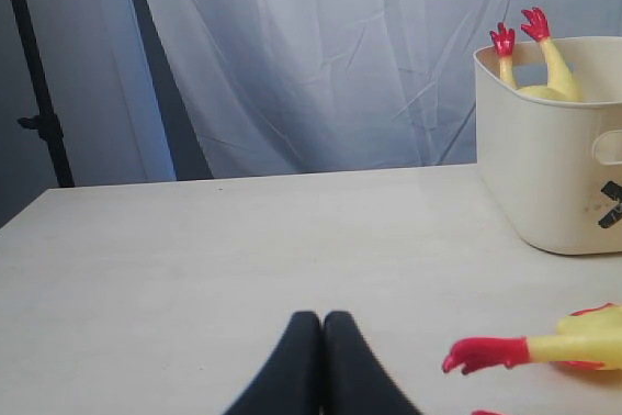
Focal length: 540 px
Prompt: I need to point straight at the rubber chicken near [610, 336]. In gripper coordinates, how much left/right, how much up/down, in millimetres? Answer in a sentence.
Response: You'd move 188 mm to the right and 133 mm down.

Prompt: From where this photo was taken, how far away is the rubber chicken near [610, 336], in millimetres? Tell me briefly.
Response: Around 356 mm.

